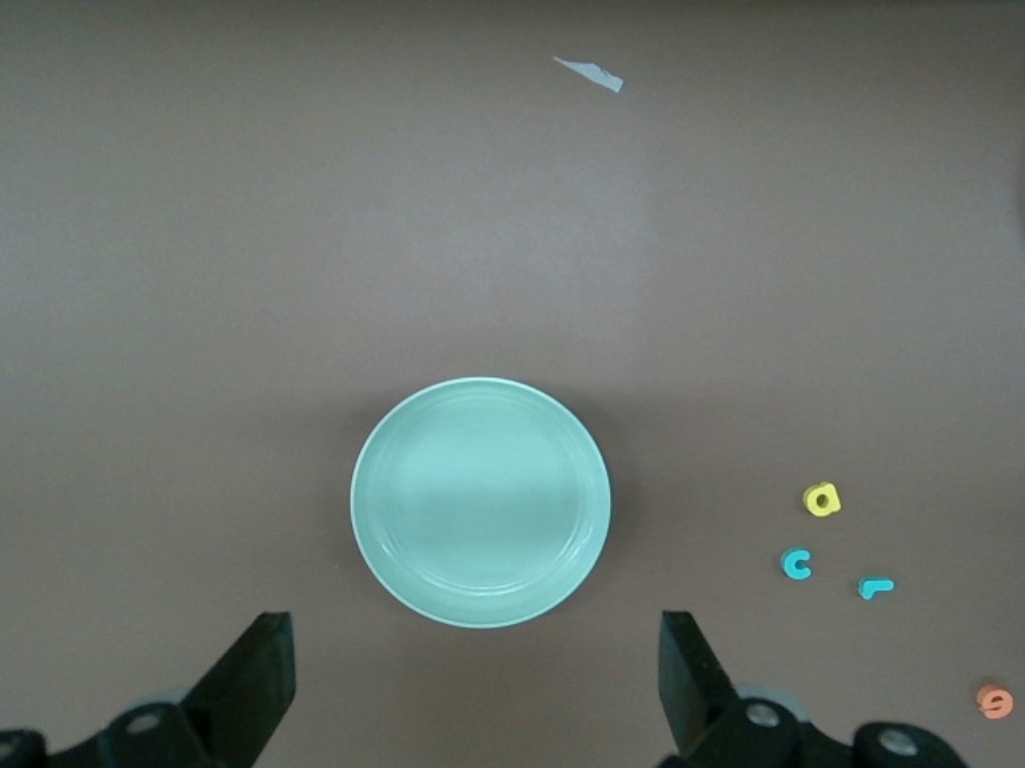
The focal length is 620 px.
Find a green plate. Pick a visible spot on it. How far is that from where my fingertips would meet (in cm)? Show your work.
Where the fingertips would meet: pixel (478, 625), depth ≈ 16.4 cm
Green plate: pixel (482, 500), depth ≈ 49.3 cm
Forward = object depth − fingertip depth = 49.3 − 16.4 = 32.9 cm
Right of the fingertips ≈ -1.7 cm
Down from the fingertips ≈ 2.4 cm
Distance = √(forward² + right² + down²) = √(32.9² + (-1.7)² + 2.4²) = 33.0 cm
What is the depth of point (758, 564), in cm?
50.5
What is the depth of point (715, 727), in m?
0.10
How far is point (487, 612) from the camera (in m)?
0.49
